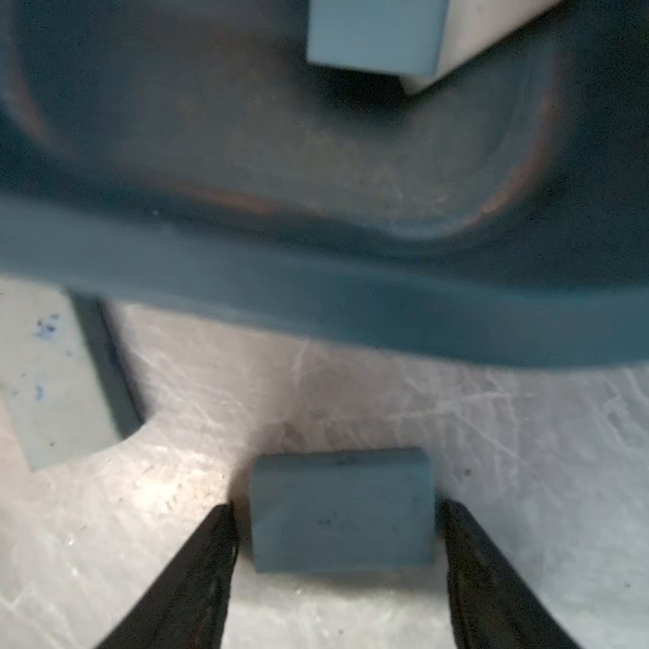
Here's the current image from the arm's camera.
Operator: For reaching the grey eraser near (x=42, y=330), does the blue eraser near (x=342, y=510) go up or down in the picture?
a) up
b) down
Robot: a
Operator: I need the blue eraser near (x=342, y=510) at the grey eraser near (x=42, y=330). Do I move it left or right in the picture?
a) right
b) left
Robot: b
